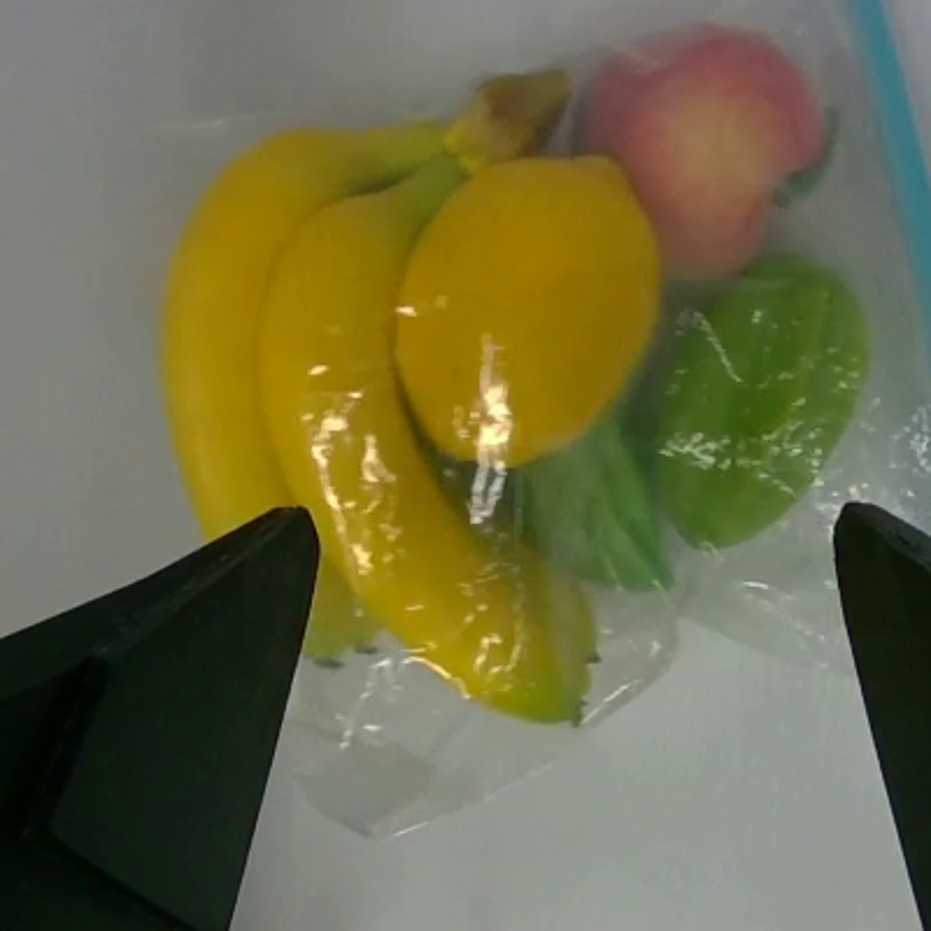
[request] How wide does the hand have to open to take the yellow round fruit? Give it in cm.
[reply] 6.9 cm
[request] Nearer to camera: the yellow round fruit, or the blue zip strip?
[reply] the yellow round fruit
